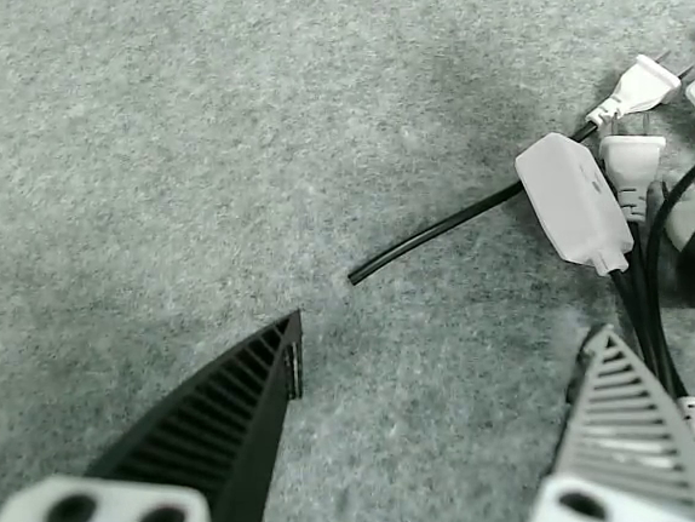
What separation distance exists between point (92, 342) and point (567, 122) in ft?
0.750

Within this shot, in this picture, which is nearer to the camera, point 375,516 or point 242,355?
point 242,355

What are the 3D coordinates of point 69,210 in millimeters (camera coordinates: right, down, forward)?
(-133, -24, 259)

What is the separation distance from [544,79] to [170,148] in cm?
18.6

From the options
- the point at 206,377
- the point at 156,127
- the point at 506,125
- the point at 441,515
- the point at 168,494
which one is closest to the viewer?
the point at 168,494

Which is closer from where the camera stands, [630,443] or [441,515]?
[630,443]

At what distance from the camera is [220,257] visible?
0.781 feet

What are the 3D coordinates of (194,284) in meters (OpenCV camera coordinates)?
(-0.066, 0.010, 0.233)

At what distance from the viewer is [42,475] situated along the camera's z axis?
20.3cm

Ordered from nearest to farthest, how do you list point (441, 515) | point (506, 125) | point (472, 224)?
1. point (441, 515)
2. point (472, 224)
3. point (506, 125)

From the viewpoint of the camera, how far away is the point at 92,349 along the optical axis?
0.224 metres

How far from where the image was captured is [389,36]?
29.1 cm

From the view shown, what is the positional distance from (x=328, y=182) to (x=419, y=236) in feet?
0.172

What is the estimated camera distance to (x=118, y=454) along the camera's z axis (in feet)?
0.272

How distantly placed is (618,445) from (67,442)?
7.69 inches

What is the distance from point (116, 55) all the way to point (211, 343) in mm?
191

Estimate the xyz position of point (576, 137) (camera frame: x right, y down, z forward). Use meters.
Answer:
(0.101, -0.054, 0.244)

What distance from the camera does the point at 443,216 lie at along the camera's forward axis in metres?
0.235

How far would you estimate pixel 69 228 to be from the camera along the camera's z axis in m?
0.254

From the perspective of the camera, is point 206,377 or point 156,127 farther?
point 156,127

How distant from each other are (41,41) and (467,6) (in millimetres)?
249

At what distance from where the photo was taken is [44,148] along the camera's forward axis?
28.0 cm

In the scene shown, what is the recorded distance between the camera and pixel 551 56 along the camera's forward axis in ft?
0.893
